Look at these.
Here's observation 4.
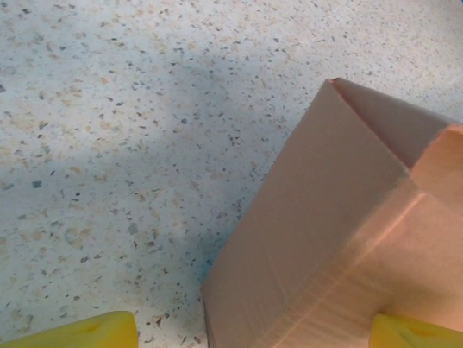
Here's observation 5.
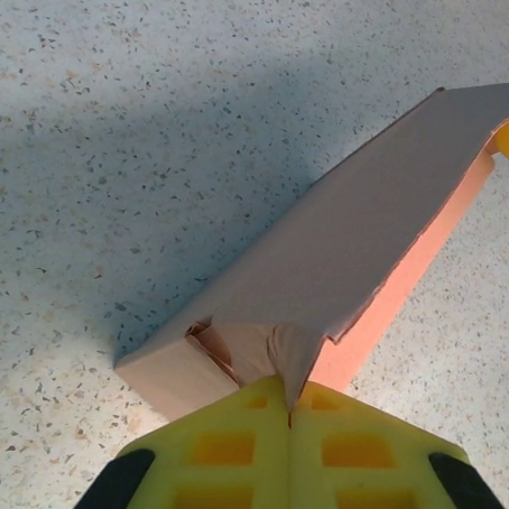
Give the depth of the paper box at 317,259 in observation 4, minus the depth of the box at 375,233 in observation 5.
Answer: -3.2 centimeters
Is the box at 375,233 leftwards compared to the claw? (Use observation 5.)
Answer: No
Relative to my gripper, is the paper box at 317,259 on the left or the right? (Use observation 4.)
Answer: Right
